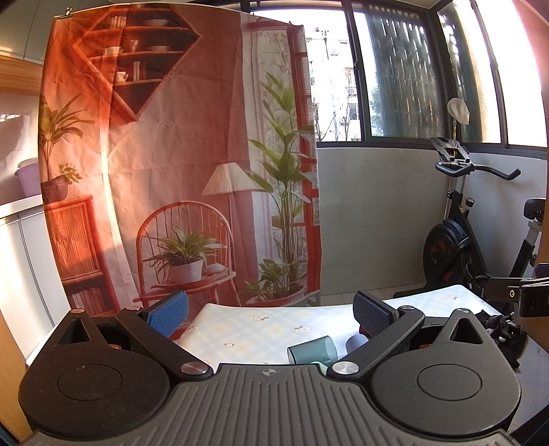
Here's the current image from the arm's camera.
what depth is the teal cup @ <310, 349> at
Its depth is about 487 mm.
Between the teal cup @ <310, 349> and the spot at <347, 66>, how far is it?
About 1759 mm.
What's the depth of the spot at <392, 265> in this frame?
It's 1698 mm away.
